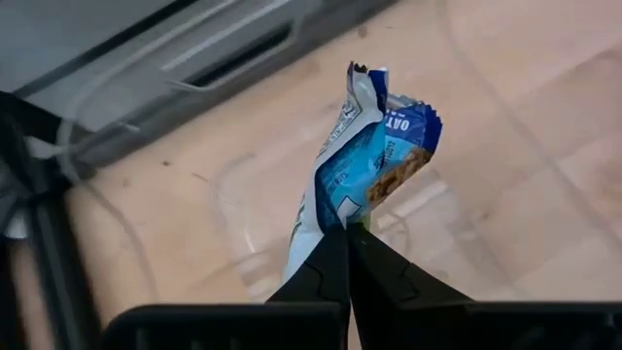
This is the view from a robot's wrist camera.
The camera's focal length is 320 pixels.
For pixel [438, 65] and the blue-wrapped bar at [374, 159], which is farther from the camera? pixel [438, 65]
How far apart, point to point, are the blue-wrapped bar at [374, 159] and pixel [507, 46] in centimeters? Just the number. 20.1
Pixel [246, 103] — depth in centimeters? Just the number. 24.5
Judging from the image, how far is pixel [550, 43] from pixel [325, 43] in centimeters? Just the number. 16.3
Estimate, in the real 3D scene, the distance from pixel [246, 103] to pixel [438, 65]. [centimeters] Just the number. 14.7
Which has more distance from the camera: pixel [550, 43] or pixel [416, 268]? pixel [550, 43]
how far away is pixel [95, 273] from the camera in this shot
[centimeters] Just the number. 22.9
In this picture, how far from the camera is pixel [325, 43] in centimeters? Just the number. 24.7
